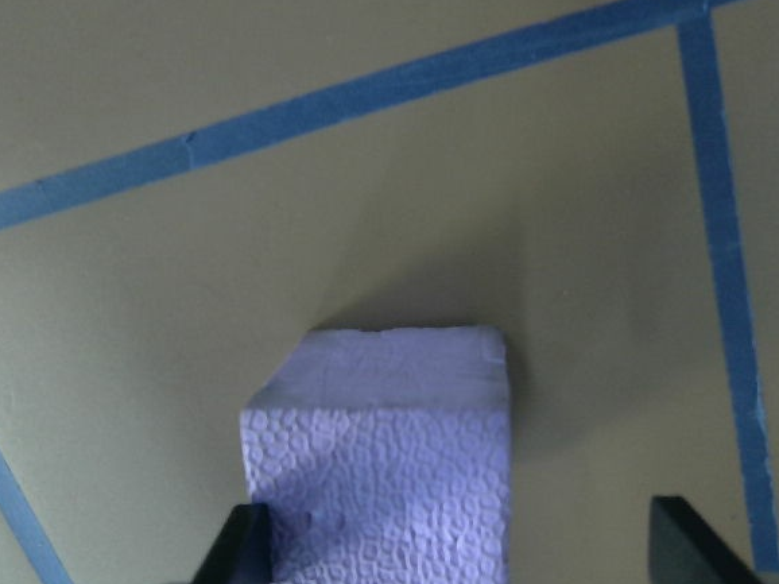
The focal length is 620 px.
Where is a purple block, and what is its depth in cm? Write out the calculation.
Pixel: (380, 475)
Opposite edges: (244, 468), (510, 468)
Size in the image = 510 - 244 = 266 px
True size ≈ 5.9 cm
Depth = focal length · true size / size in the image = 620 · 5.9 / 266 = 13.8 cm
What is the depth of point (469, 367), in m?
0.158
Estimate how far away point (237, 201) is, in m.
0.178
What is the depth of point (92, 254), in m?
0.181
